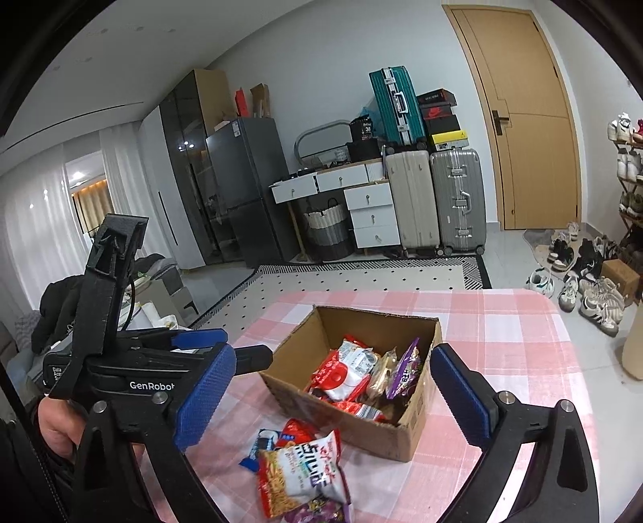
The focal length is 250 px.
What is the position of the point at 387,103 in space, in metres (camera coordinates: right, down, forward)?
(0.384, -1.216, 1.362)

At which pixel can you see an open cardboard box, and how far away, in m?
(414, 435), 0.203 m

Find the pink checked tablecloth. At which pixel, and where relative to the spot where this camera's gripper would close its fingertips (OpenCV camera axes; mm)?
(523,334), offset (325, 58, 191)

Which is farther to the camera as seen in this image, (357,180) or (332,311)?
(357,180)

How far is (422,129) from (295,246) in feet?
5.182

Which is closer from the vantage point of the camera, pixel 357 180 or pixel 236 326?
pixel 236 326

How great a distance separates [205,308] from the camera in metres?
1.910

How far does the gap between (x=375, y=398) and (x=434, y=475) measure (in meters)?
0.124

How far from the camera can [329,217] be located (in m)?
1.939

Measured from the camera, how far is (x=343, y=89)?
1.752 meters

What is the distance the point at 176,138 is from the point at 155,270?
185.0cm

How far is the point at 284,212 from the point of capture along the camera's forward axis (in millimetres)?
2271

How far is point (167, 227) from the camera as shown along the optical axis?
113.92 inches

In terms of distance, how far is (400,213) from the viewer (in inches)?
66.15

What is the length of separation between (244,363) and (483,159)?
2266 millimetres

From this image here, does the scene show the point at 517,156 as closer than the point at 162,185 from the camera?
Yes

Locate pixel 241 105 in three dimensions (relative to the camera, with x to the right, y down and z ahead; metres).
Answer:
(-0.923, -1.770, 1.932)

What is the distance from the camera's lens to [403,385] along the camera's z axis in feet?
0.845

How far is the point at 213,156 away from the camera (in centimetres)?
201.4
